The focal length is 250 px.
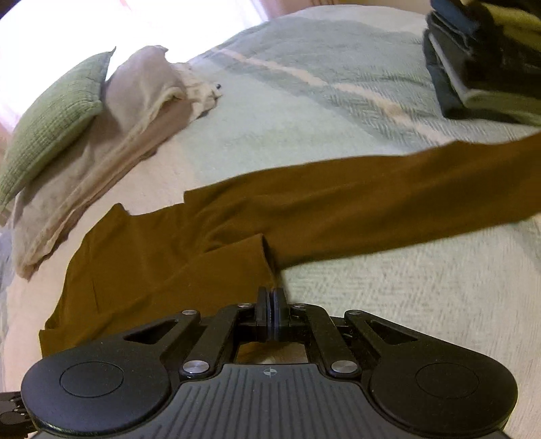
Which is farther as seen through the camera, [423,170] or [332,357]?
[423,170]

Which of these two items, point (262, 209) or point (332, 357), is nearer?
point (332, 357)

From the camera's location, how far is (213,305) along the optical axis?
0.176 m

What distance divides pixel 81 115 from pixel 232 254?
45.2 cm

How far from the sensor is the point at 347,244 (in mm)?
185

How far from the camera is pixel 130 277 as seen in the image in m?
0.263

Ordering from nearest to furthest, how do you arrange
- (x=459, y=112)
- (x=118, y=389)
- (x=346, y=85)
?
(x=118, y=389), (x=459, y=112), (x=346, y=85)

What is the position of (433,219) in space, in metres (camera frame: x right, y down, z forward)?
(0.133, -0.011, 0.169)

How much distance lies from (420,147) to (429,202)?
0.241 ft

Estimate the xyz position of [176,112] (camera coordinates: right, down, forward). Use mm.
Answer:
(-166, -222, 408)

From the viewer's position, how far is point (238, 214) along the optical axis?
242 millimetres

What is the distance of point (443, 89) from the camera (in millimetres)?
243

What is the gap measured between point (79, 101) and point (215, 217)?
1.348ft

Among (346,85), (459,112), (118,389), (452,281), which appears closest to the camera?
(118,389)

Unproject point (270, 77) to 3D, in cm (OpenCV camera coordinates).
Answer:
(0.7, -27.8, 39.1)

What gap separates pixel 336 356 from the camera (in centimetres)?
6.2

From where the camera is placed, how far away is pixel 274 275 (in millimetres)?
182

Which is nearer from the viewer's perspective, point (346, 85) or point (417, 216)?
point (417, 216)

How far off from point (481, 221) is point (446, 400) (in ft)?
0.608

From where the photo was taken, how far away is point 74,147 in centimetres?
39.8

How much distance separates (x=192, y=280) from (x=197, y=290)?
0.033 ft

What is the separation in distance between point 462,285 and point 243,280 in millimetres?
160

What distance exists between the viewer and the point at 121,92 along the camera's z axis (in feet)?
1.333
